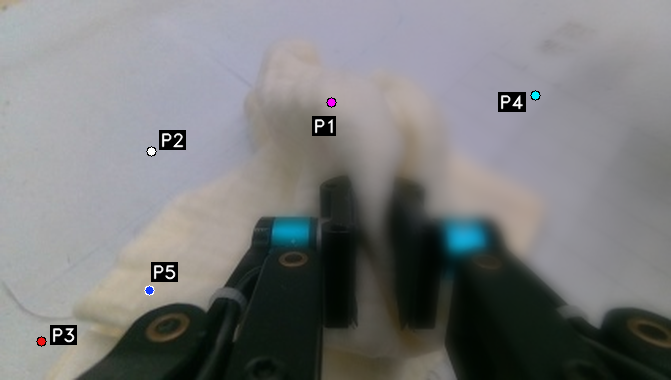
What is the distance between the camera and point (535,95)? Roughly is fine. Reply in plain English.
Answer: In this image, the depth of point (535,95) is roughly 220 mm.
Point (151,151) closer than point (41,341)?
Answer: No
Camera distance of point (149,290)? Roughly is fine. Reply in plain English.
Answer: The depth of point (149,290) is 138 mm.
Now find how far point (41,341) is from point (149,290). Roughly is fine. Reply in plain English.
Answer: Straight-line distance, point (149,290) to point (41,341): 46 mm.
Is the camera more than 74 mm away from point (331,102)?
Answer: Yes
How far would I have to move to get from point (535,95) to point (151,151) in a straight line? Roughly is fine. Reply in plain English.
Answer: Measured in 3D, the distance from point (535,95) to point (151,151) is 235 mm.
